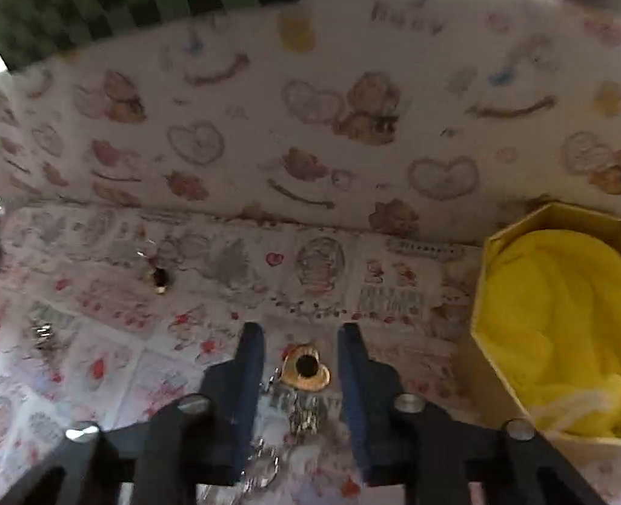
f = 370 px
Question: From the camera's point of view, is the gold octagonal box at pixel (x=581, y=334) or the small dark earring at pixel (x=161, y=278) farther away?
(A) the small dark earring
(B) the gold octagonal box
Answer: (A) the small dark earring

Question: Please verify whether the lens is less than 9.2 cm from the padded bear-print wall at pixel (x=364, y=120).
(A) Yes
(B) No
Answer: (B) No

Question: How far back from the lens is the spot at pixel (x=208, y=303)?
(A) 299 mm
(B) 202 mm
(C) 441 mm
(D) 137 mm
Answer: (B) 202 mm

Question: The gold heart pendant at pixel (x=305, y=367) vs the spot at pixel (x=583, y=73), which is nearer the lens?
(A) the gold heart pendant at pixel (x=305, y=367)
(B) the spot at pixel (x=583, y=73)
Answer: (B) the spot at pixel (x=583, y=73)

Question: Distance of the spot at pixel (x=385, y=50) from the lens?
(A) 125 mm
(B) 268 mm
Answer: (A) 125 mm

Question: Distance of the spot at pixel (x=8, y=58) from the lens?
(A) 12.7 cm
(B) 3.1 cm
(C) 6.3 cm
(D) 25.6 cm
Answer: (A) 12.7 cm

